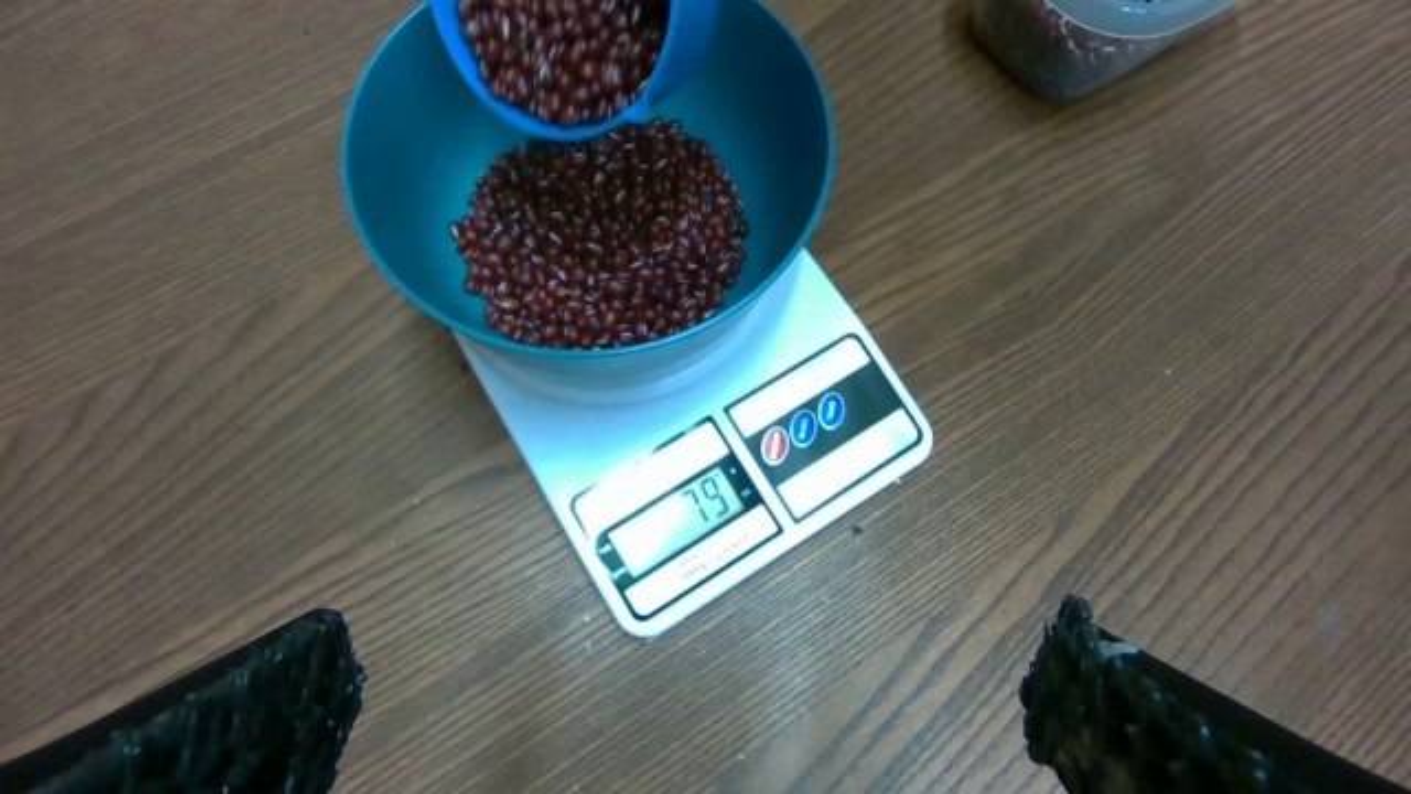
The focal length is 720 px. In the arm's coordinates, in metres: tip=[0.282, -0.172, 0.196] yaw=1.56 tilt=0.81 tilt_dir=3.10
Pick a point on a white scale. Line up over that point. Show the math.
White scale: pixel (702, 462)
Going straight down, the gripper lands at: (688, 661)
Error right in the picture ~ 0.004 m
Error up in the picture ~ 0.077 m
Picture right, in the arm's axes = (cos(yaw), sin(yaw)) = (cos(1.56), sin(1.56)) = (0.011, 1.000)
Picture up, in the arm's axes = (-sin(yaw), cos(yaw)) = (-1.000, 0.011)
Move = error right * picture right + error up * picture up = 0.004 * (0.011, 1.000) + 0.077 * (-1.000, 0.011) = (-0.077, 0.005) m
Goal = tip + move = (0.282, -0.172) + (-0.077, 0.005) = (0.205, -0.167) m
Distance to move = sqrt((-0.077)**2 + 0.005**2) = 0.077 m
Lined up before moving (within 0.02 m)? 0.077 >= 0.02, so no
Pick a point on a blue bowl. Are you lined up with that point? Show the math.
Blue bowl: pixel (424, 135)
Going straight down, the gripper lands at: (688, 661)
Error right in the picture ~ -0.107 m
Error up in the picture ~ 0.190 m
Picture right, in the arm's axes = (cos(yaw), sin(yaw)) = (cos(1.56), sin(1.56)) = (0.011, 1.000)
Picture up, in the arm's axes = (-sin(yaw), cos(yaw)) = (-1.000, 0.011)
Move = error right * picture right + error up * picture up = -0.107 * (0.011, 1.000) + 0.190 * (-1.000, 0.011) = (-0.191, -0.105) m
Goal = tip + move = (0.282, -0.172) + (-0.191, -0.105) = (0.091, -0.277) m
Distance to move = sqrt((-0.191)**2 + (-0.105)**2) = 0.218 m
Lined up (within 0.02 m)? 0.218 >= 0.02, so no
